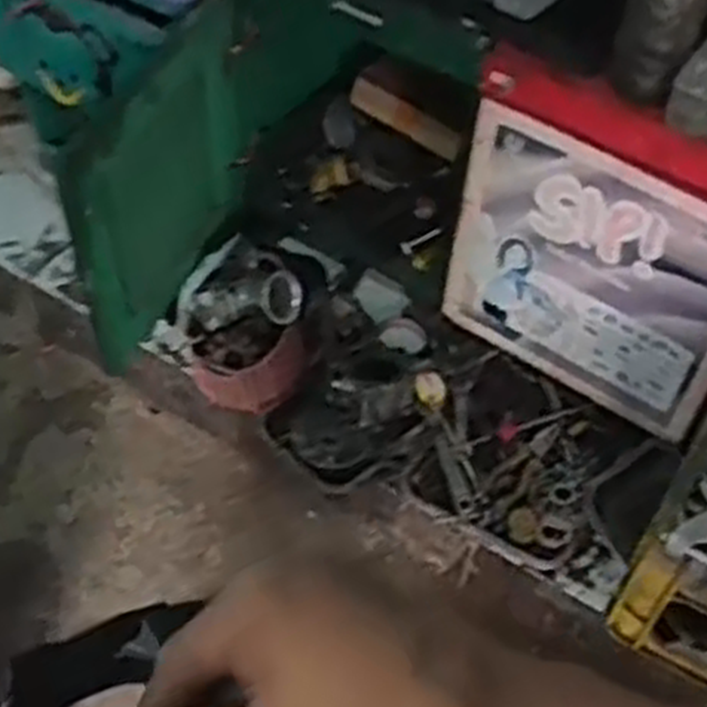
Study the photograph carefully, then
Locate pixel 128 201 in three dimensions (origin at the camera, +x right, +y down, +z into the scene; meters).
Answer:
(-0.285, -0.192, 1.355)

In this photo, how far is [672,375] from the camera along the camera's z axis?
1367 millimetres

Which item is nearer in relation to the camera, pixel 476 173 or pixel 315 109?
pixel 476 173

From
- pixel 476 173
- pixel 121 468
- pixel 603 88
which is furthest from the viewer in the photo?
pixel 121 468

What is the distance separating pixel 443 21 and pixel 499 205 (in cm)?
23.2

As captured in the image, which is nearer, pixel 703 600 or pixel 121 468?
pixel 703 600

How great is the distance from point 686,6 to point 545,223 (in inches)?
12.25

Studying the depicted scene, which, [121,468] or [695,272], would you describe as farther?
[121,468]

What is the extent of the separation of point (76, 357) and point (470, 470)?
0.676 meters

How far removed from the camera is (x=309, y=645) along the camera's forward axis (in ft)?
0.924

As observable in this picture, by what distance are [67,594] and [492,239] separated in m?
0.793

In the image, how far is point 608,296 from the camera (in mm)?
1360

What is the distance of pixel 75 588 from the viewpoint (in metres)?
1.530

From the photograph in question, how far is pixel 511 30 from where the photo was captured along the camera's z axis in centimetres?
122.1

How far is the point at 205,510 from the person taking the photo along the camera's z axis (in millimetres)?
1559

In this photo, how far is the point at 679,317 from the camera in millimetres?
1311

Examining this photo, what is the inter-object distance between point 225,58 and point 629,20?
554mm

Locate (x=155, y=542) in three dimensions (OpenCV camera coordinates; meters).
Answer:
(-0.291, 0.278, 1.528)

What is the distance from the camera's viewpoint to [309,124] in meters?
1.674

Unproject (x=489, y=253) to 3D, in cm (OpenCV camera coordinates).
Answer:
(17.9, -13.1, 142.0)

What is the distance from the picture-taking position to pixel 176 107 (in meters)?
1.370

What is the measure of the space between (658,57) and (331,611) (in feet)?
3.189

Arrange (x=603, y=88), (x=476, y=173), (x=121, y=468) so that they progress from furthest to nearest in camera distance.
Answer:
(x=121, y=468) → (x=476, y=173) → (x=603, y=88)
